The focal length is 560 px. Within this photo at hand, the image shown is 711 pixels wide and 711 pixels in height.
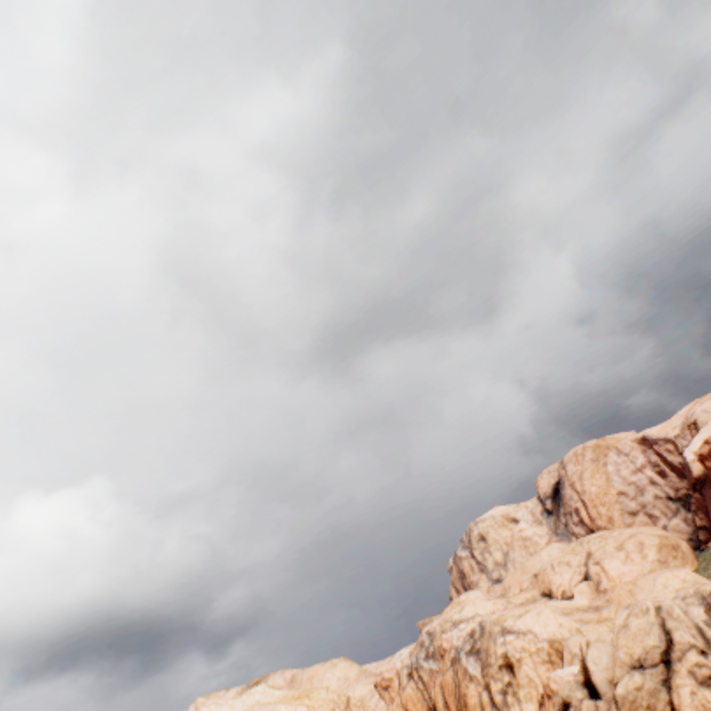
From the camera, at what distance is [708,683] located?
18.6 meters

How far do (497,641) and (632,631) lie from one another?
1923 inches

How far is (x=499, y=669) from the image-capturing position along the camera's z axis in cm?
6243

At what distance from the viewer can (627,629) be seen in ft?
71.9

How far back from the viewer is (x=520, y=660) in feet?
202

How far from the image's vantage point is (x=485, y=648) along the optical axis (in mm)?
66148

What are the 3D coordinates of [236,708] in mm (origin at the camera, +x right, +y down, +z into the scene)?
(-11382, 35615, 58291)

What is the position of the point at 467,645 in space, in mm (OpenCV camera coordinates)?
(14725, 36838, 69320)

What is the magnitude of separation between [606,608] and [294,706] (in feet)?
129

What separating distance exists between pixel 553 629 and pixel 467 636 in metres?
12.6

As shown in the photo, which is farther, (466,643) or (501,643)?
(466,643)

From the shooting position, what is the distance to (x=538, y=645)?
61.3 m

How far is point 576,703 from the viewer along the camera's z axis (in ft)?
80.8

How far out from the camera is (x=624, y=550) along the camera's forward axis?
7353cm

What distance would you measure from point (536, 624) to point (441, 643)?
1899cm

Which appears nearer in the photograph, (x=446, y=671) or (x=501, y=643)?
(x=501, y=643)

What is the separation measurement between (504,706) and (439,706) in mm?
13537

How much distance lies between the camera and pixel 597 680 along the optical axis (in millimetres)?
23492

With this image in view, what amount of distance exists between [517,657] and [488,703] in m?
6.00

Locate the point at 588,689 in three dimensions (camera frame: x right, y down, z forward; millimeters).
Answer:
(11305, 16020, 25338)
